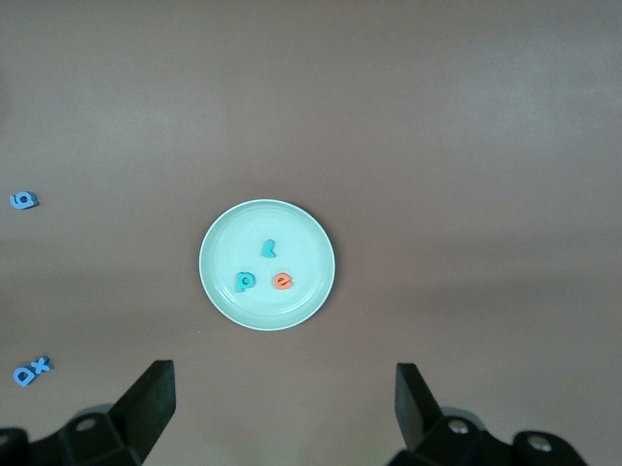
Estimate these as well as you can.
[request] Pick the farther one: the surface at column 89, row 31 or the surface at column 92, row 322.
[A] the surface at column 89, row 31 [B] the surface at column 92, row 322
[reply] [B]
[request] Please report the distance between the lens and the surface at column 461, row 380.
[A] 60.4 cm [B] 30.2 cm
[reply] [A]
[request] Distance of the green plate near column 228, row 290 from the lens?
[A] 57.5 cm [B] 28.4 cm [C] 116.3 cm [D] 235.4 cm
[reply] [A]
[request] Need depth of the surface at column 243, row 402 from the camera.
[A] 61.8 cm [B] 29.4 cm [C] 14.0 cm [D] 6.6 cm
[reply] [A]
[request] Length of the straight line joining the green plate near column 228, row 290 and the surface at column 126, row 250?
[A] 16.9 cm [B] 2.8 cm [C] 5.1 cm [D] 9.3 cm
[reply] [A]
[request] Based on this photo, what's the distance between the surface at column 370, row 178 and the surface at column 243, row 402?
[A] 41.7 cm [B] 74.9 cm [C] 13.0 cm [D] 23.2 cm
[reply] [A]
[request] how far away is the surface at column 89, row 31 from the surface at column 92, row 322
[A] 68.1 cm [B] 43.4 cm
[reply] [B]
